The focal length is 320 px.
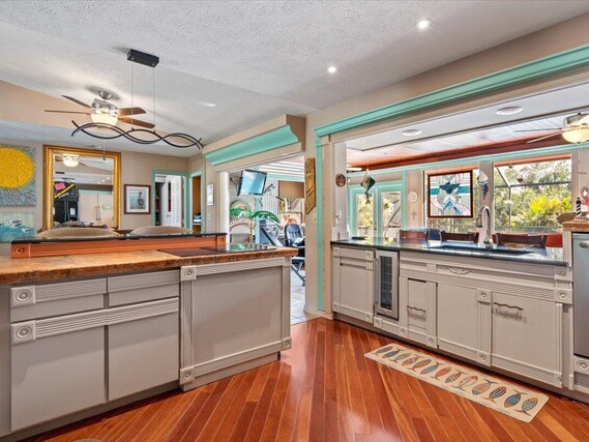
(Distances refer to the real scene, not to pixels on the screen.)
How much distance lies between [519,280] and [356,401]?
4.83ft

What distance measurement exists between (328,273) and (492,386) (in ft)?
6.57

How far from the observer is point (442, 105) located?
288 centimetres

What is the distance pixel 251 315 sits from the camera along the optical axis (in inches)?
103

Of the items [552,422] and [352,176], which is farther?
[352,176]

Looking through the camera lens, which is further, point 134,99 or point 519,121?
point 134,99

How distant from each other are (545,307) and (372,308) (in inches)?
59.9

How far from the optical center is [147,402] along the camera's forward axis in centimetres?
218

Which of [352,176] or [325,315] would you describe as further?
[352,176]

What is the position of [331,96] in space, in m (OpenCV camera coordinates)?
(0.42, -1.39, 3.63)

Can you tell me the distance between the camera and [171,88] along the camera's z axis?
4.10 meters

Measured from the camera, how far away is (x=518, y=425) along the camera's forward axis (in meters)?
1.89

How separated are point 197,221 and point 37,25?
521 cm

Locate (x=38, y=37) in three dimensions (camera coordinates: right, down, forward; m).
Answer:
(-2.50, -1.79, 3.21)

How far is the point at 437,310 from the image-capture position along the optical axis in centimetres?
284

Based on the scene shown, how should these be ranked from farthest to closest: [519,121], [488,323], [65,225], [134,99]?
[65,225] → [134,99] → [519,121] → [488,323]

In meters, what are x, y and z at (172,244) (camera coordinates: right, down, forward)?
(-1.09, 0.21, 2.90)

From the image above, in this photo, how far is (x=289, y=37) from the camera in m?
2.46

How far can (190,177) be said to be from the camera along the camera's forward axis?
7.45 meters

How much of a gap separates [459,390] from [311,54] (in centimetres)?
282

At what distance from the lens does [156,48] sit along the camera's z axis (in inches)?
106

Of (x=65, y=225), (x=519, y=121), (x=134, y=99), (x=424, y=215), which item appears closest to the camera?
(x=519, y=121)

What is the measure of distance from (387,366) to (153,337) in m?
1.82
